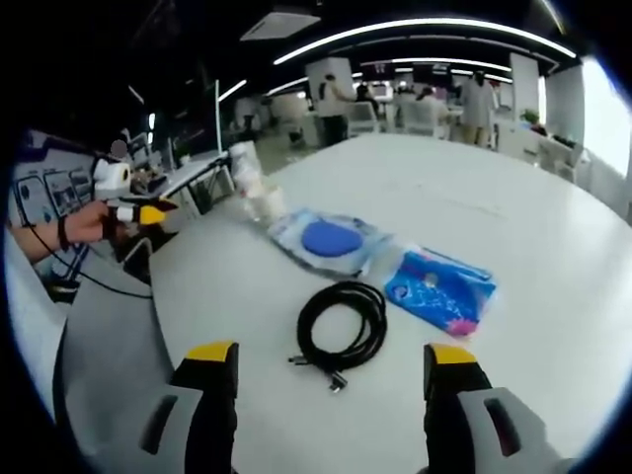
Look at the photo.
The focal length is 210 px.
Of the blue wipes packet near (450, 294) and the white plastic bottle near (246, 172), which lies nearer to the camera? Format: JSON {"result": "blue wipes packet"}
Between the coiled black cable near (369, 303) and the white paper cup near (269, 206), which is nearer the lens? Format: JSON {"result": "coiled black cable"}
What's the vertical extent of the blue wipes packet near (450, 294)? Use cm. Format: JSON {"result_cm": 3.1}
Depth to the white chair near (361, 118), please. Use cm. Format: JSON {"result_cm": 244.5}
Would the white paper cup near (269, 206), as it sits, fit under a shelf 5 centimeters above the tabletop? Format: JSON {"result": false}
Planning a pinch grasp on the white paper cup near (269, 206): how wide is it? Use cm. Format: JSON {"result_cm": 6.3}
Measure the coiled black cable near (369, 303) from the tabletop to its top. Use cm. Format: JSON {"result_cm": 1.5}
